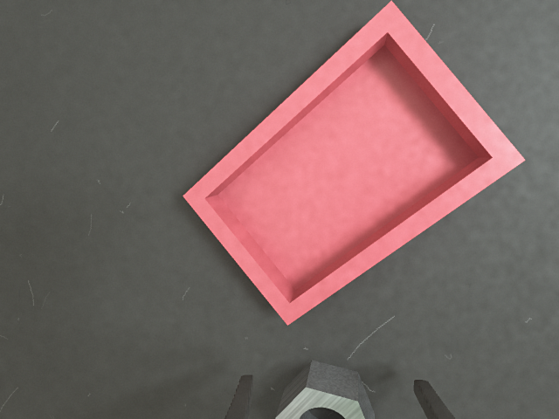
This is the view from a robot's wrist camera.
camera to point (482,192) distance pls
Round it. About 14 cm.
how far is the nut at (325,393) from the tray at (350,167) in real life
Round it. It comes to 10 cm.
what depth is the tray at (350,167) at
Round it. 14 cm from the camera.
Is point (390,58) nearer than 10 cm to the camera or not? No
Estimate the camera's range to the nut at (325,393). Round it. The nut at (325,393) sits about 14 cm away.
